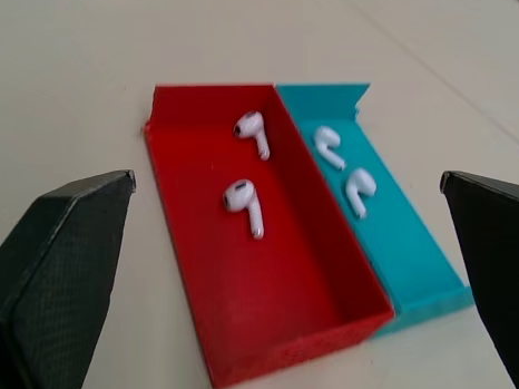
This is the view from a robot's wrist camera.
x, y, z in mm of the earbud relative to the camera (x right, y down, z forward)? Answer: (-11, 13, 235)
